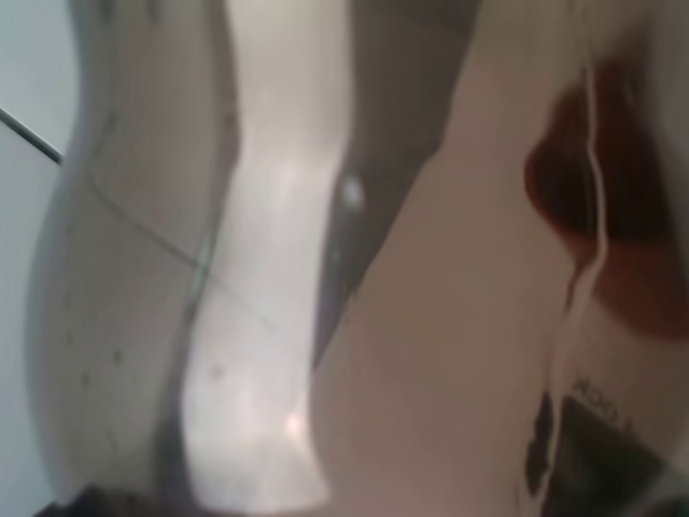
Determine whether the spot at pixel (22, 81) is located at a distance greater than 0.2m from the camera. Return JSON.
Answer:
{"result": true}
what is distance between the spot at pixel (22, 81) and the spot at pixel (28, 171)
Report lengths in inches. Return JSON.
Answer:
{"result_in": 2.0}
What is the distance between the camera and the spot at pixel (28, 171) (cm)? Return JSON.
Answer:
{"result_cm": 38.5}
